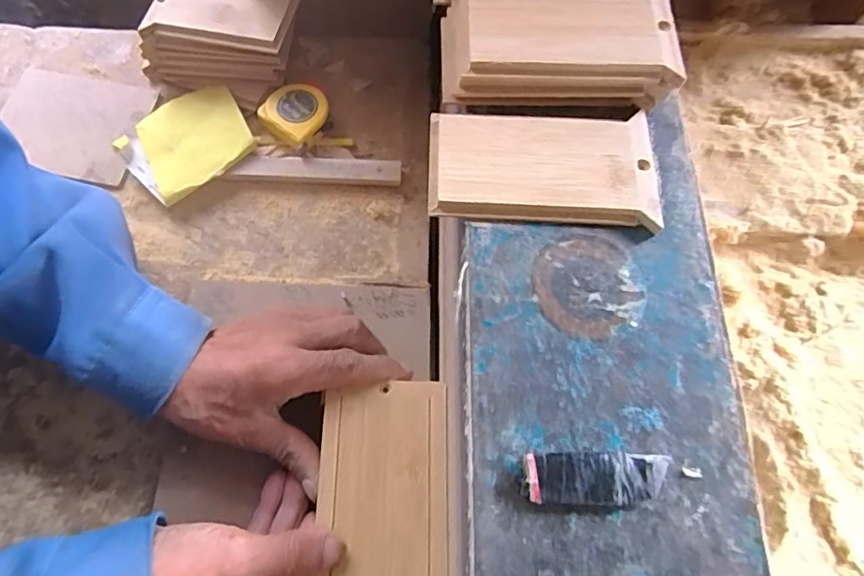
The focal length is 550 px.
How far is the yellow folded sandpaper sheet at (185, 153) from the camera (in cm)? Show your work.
Edge pixels: (133, 175), (238, 105)
Physical size ≈ 11.1 cm
Apparent size = √((238 − 133)² + (175 − 105)²) = 126 px
Distance = focal length × physical size / apparent size = 550 × 11.1 / 126 = 48.5 cm
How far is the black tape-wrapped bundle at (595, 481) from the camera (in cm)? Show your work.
Edge pixels: (520, 479), (664, 482)
Physical size ≈ 6.4 cm
Apparent size = √((664 − 520)² + (482 − 479)²) = 144 px
Distance = focal length × physical size / apparent size = 550 × 6.4 / 144 = 24.4 cm
